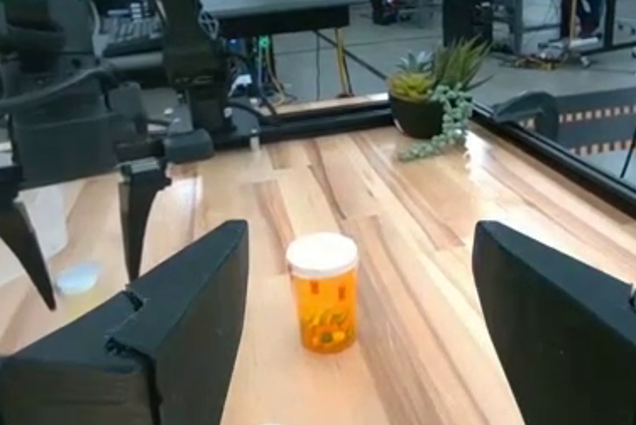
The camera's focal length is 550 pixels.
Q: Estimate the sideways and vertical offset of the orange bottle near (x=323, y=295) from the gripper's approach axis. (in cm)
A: It's 0.6 cm left and 15.3 cm down in the gripper's frame.
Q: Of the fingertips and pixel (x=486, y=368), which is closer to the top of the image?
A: The fingertips are closer to the top edge than pixel (x=486, y=368).
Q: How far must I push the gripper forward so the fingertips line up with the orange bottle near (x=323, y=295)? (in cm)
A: Around 19.3 cm forward.
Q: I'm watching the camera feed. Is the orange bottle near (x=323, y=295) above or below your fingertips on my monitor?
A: The orange bottle near (x=323, y=295) appears below the fingertips in the image.
